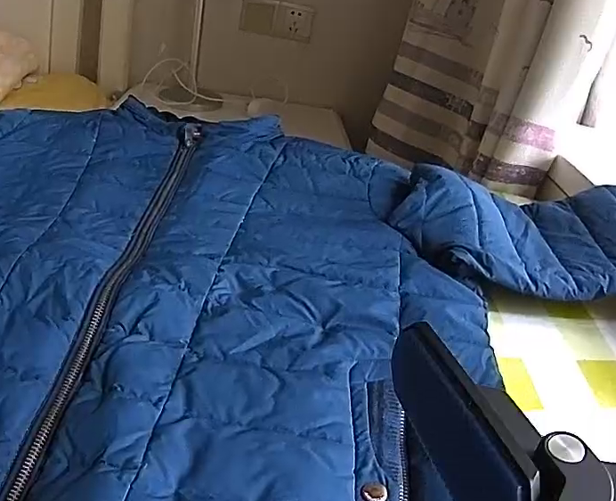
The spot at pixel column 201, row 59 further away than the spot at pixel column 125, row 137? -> Yes
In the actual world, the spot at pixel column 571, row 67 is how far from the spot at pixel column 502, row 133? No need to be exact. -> 129 mm
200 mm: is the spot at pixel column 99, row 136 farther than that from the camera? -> Yes
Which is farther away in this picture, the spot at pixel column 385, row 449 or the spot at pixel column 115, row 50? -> The spot at pixel column 115, row 50
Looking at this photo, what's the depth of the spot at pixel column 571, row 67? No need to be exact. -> 593 mm
